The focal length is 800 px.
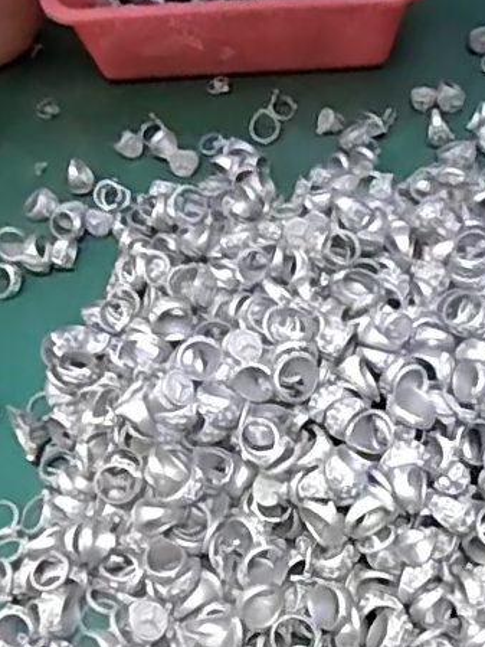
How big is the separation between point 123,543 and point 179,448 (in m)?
0.060

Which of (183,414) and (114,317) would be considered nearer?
(183,414)

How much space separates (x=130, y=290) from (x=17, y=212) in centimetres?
15.4

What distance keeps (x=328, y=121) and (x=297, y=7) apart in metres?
0.086

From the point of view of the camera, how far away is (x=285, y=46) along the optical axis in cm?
67.2

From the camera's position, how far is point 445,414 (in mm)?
408

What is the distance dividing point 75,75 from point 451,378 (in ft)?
1.574

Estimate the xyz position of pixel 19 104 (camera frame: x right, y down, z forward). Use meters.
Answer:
(-0.183, -0.177, 0.712)

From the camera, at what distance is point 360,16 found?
658 mm

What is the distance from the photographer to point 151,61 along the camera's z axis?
70.3 centimetres

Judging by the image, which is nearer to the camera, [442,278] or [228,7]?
[442,278]

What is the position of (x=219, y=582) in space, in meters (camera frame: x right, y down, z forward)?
(-0.012, 0.137, 0.414)

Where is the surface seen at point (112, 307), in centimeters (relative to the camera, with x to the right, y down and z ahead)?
(-8.3, -0.9, 53.4)

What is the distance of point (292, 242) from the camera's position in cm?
49.7

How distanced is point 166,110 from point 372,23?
18.6 cm

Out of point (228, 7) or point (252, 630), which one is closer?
point (252, 630)

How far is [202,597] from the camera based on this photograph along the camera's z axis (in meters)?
0.406

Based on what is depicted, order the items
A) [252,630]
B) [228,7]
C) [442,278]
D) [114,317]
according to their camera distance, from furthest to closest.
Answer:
1. [228,7]
2. [114,317]
3. [442,278]
4. [252,630]

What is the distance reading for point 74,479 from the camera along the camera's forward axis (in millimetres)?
458

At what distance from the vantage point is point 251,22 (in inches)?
26.55

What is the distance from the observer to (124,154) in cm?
66.8

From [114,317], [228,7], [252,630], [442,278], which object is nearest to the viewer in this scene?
[252,630]

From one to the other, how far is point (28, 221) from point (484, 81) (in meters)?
0.386
